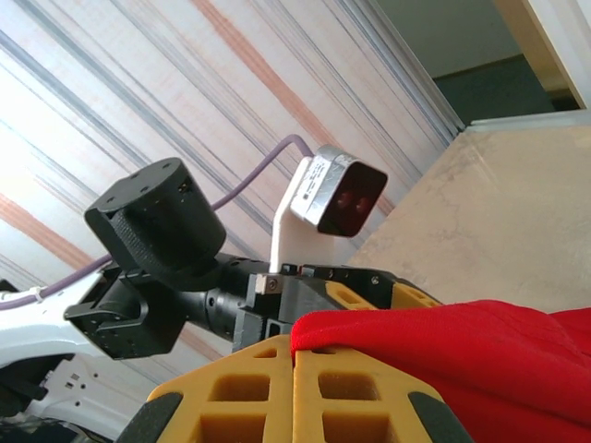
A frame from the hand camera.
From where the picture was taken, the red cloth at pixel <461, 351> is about 0.08 m away.
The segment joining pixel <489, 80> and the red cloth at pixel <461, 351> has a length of 3.00 m.
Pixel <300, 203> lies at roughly 0.20 m from the camera.
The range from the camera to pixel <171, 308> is 0.27 m.
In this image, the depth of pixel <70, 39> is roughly 0.63 m.
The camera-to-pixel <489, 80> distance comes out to 2.56 m.
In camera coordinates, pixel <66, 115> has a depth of 0.66 m.
